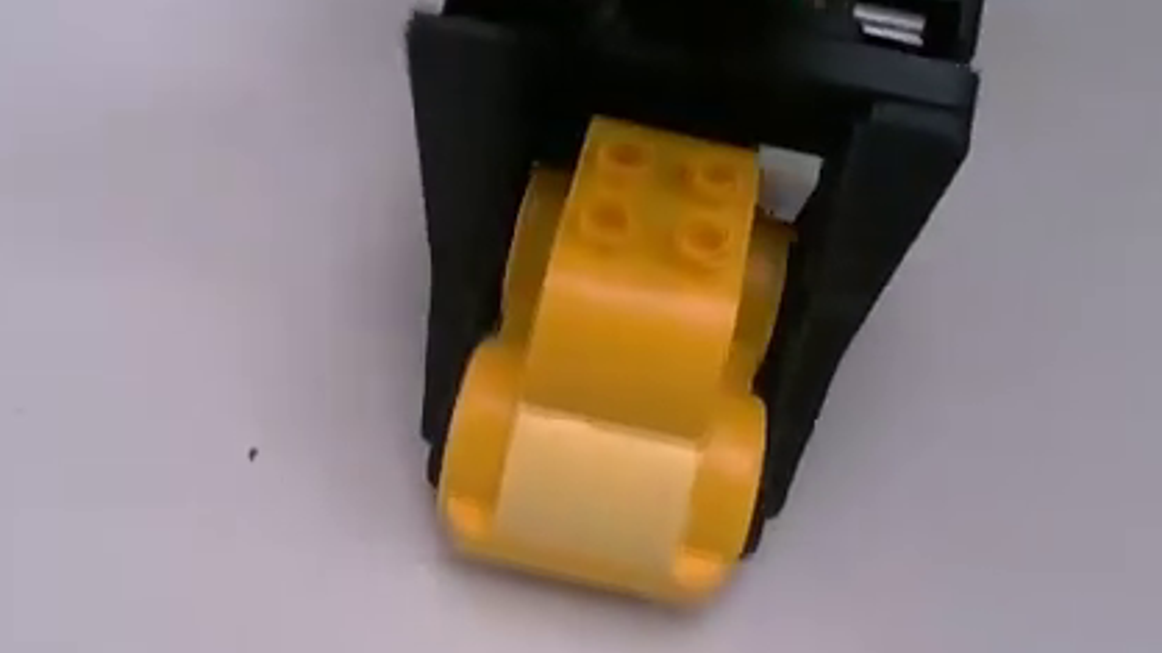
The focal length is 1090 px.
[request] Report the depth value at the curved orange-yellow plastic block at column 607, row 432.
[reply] ~187 mm
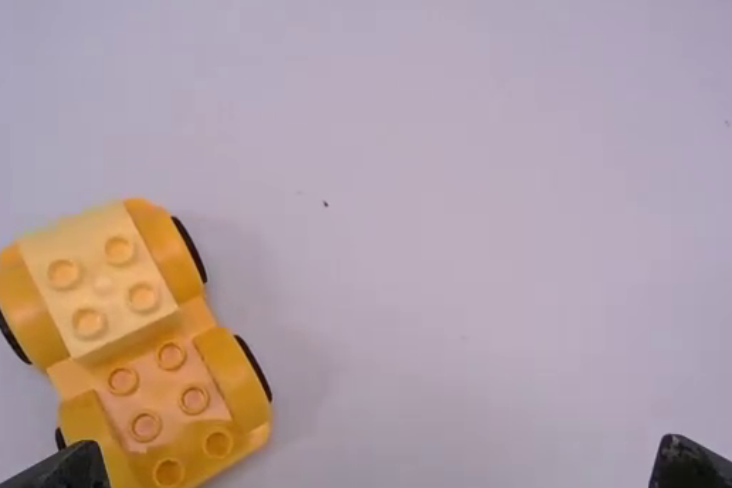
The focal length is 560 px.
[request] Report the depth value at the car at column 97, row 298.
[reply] ~158 mm
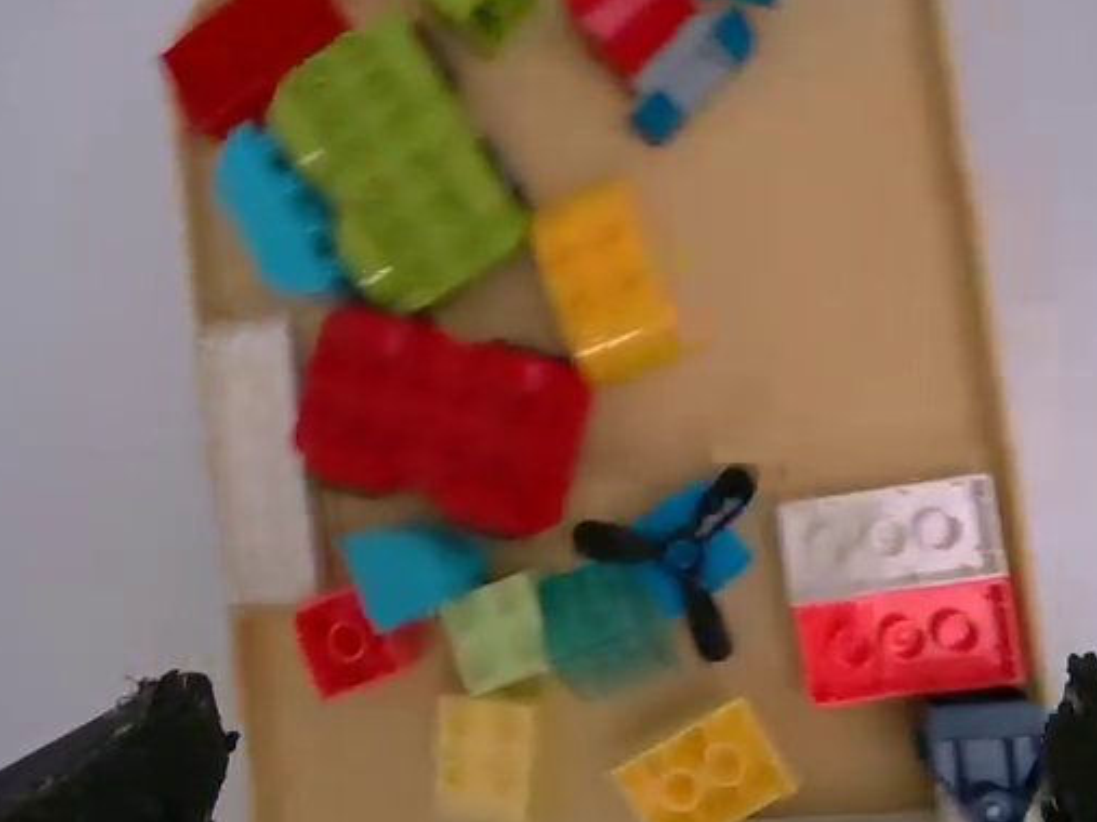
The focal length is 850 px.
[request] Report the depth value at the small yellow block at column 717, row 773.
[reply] ~260 mm
